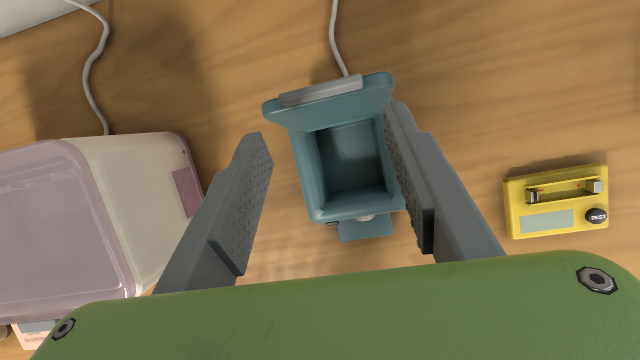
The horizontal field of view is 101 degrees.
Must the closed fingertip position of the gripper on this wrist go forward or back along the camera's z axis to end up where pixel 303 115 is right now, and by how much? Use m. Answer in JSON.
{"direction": "forward", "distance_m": 0.047}

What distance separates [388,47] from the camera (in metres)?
0.302

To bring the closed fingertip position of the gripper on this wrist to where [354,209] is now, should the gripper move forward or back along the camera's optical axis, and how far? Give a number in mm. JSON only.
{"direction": "forward", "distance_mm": 134}

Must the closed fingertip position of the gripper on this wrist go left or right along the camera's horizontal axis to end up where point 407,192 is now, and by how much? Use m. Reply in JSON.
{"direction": "right", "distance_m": 0.027}

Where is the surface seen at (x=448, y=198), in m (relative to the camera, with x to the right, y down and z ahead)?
(0.035, 0.005, 0.071)

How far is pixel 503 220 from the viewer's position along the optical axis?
32.7 cm

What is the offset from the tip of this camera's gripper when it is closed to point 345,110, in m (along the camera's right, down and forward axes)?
(0.017, -0.026, 0.059)

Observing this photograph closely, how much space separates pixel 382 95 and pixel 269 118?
78mm

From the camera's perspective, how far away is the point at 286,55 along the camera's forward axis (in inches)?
12.59

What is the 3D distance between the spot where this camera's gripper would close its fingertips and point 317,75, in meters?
0.202

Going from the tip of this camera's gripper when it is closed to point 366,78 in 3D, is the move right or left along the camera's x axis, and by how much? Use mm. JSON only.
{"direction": "right", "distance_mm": 26}

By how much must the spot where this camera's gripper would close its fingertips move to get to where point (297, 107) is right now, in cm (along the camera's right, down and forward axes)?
(-1.7, -1.9, 2.5)

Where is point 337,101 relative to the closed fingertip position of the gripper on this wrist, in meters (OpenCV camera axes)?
(0.009, -0.023, 0.026)

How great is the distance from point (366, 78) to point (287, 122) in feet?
0.235

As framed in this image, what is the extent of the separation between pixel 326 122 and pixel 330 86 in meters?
0.087

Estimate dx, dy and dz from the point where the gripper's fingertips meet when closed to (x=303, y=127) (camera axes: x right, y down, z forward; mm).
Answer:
(-17, -20, 96)

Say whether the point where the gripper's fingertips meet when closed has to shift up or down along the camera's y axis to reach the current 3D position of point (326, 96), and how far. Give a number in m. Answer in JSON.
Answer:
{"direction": "up", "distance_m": 0.023}

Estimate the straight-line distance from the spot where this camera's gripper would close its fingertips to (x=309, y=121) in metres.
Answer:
0.077

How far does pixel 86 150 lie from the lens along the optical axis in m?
0.232

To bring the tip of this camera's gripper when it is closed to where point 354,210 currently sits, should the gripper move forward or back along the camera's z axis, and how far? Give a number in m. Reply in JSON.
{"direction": "forward", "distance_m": 0.134}
